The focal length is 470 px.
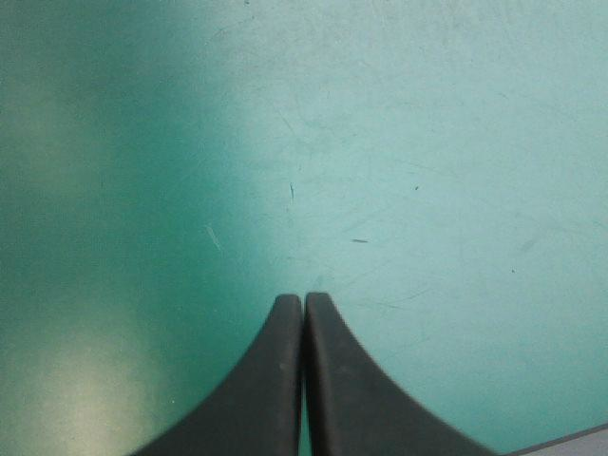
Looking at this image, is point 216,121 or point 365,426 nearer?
point 365,426

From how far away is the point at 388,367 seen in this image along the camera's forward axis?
0.852 ft

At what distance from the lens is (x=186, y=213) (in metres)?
0.282

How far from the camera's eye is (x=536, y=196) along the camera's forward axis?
28.9cm

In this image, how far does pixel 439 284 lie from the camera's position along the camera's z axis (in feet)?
0.895

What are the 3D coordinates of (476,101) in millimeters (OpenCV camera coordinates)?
(114, -67, 306)

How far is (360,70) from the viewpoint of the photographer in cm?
31.1

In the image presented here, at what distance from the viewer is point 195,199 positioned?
0.934 feet

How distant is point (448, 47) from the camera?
317mm

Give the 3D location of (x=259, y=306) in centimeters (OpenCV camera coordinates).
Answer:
(-2.3, 5.8, 26.8)

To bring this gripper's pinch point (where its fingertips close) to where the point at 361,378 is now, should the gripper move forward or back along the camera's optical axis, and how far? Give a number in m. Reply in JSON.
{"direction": "back", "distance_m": 0.042}

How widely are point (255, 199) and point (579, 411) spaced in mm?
214

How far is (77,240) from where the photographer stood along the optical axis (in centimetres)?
27.7

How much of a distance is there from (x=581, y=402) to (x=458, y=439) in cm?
24.9

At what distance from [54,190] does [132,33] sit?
11.6cm

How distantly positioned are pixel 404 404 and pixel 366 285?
0.667ft

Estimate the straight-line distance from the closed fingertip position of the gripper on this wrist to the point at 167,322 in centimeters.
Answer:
16.7

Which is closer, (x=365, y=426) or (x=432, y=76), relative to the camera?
(x=365, y=426)

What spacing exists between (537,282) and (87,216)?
266 millimetres

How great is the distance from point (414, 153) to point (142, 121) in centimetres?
17.3

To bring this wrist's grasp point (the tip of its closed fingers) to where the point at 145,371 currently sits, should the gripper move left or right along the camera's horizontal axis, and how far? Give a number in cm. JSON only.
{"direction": "left", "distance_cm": 8.5}

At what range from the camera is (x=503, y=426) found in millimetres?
252

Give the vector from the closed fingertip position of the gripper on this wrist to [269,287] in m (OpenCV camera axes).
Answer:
(-0.019, 0.016, 0.151)

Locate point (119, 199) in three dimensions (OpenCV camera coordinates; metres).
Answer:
(-0.109, -0.003, 0.284)

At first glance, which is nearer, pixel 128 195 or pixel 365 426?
pixel 365 426
